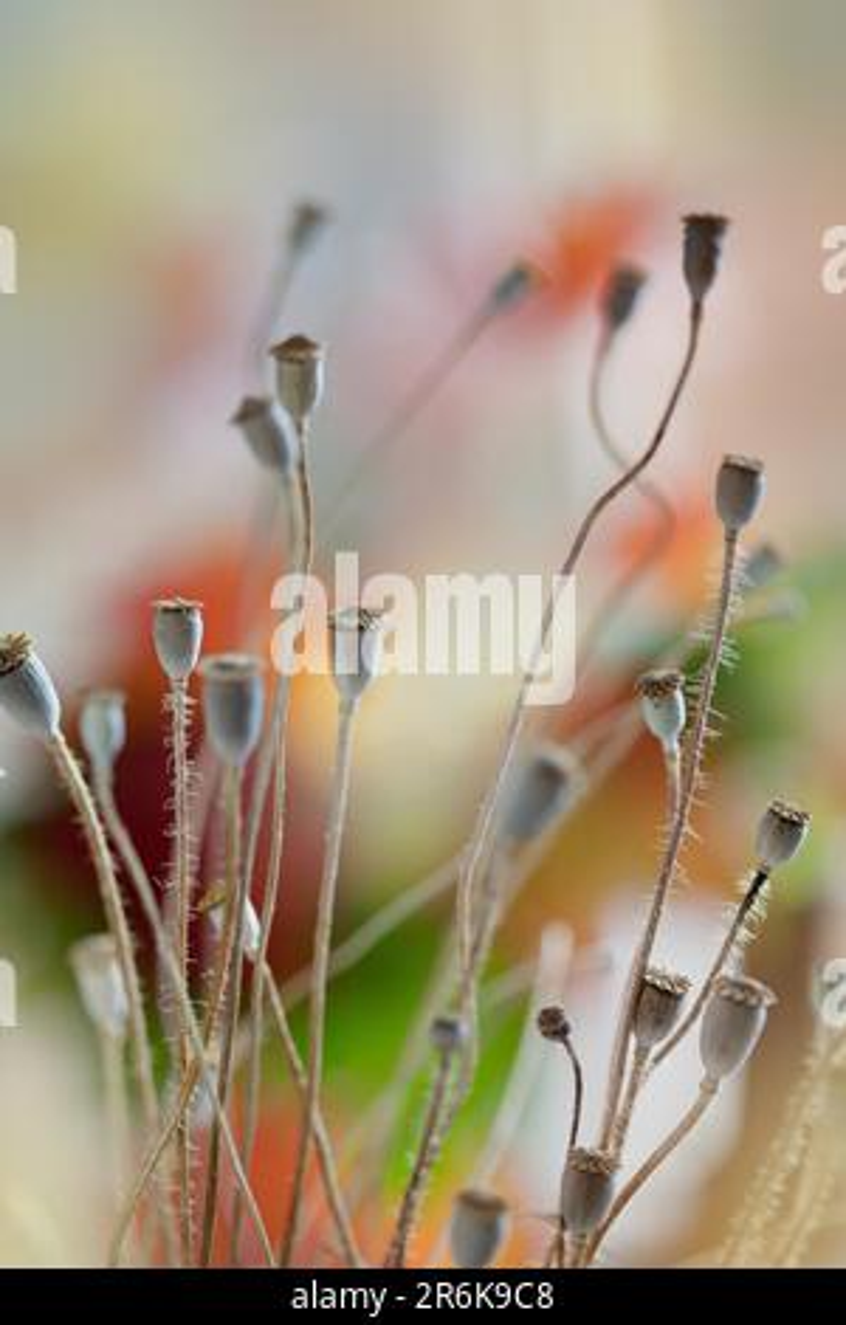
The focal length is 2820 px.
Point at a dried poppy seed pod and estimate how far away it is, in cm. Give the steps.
Location: (232, 706)
Opposite edges: (229, 655), (235, 765)
Apparent size = √((235 − 229)² + (765 − 655)²) = 110 px
Physical size ≈ 1.5 cm
Depth = focal length × physical size ÷ apparent size = 2820 × 1.5 ÷ 110 = 38.5 cm
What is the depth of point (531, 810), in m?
0.43
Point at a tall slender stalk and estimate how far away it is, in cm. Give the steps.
Location: (277, 833)
Opposite edges: (232, 1250), (305, 427)
Apparent size = √((305 − 232)² + (1250 − 427)²) = 826 px
Physical size ≈ 13.3 cm
Depth = focal length × physical size ÷ apparent size = 2820 × 13.3 ÷ 826 = 45.4 cm
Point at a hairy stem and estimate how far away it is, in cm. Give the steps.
Location: (675, 841)
Opposite edges: (602, 1145), (731, 537)
Apparent size = √((731 − 602)² + (1145 − 537)²) = 622 px
Physical size ≈ 9.7 cm
Depth = focal length × physical size ÷ apparent size = 2820 × 9.7 ÷ 622 = 44.0 cm
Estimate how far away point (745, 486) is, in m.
0.42
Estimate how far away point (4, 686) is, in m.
0.41
